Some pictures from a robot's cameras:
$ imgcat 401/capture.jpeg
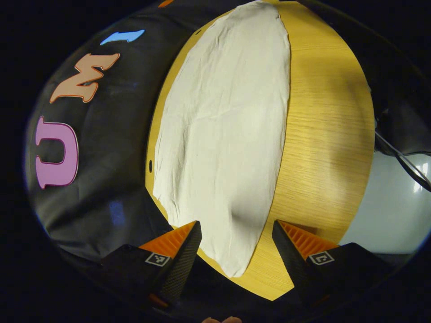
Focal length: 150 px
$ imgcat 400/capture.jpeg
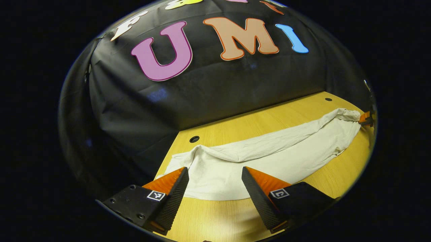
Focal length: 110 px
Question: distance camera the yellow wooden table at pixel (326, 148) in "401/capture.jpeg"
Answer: Roughly 93 millimetres

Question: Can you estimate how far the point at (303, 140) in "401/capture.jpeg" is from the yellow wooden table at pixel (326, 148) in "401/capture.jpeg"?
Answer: Roughly 24 millimetres

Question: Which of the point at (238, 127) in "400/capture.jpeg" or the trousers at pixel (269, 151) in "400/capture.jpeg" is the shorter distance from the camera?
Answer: The trousers at pixel (269, 151) in "400/capture.jpeg"

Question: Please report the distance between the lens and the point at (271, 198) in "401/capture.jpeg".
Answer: Roughly 136 millimetres

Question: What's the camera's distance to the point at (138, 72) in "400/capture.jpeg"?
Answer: Roughly 368 millimetres

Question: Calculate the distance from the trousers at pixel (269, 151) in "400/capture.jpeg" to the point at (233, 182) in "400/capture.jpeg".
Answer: Roughly 147 millimetres

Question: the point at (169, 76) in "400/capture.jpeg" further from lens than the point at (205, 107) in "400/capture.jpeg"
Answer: Nope

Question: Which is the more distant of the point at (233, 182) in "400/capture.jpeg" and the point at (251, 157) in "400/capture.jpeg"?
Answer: The point at (251, 157) in "400/capture.jpeg"

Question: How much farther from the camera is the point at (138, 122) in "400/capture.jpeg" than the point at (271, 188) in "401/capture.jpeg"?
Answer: 368 millimetres

